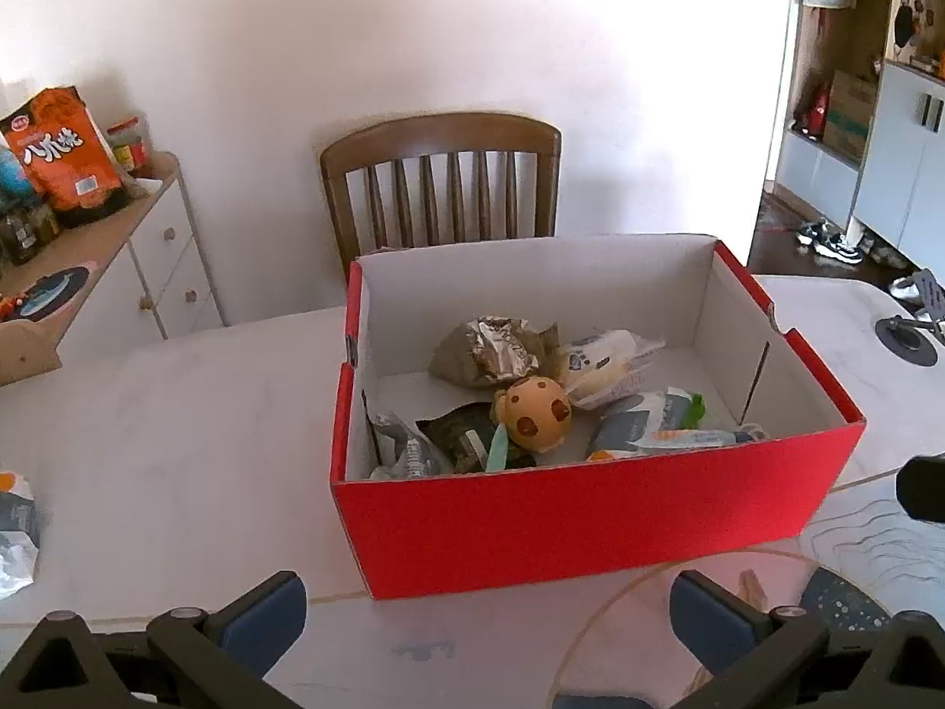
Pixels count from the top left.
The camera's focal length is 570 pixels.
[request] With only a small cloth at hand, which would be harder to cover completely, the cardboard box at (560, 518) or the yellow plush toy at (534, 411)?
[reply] the cardboard box
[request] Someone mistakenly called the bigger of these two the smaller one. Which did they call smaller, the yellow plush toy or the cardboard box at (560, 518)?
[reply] the cardboard box
